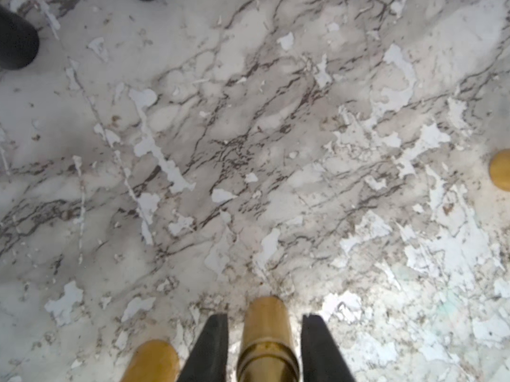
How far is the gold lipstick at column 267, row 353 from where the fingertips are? 8mm
